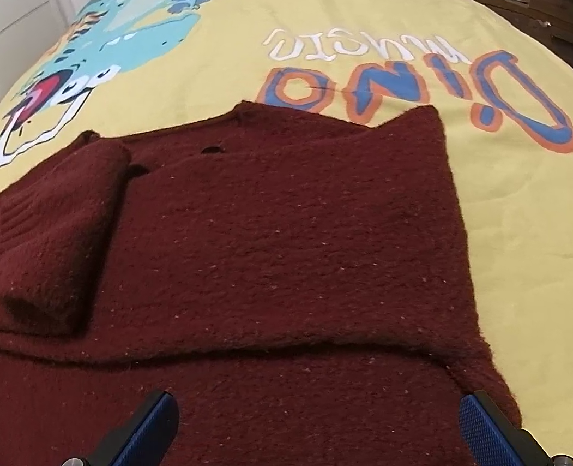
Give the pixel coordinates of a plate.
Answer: I can't spot any plate.
Give me the depth of pixel (174, 169). (in cm)
Answer: 24.7 cm.
I need to know: is pixel (543, 228) over 13 cm from the camera?
Answer: Yep.
Compare the depth of pixel (343, 111) and the dark red sweater at pixel (273, 260). Which is farther?
Answer: Pixel (343, 111).
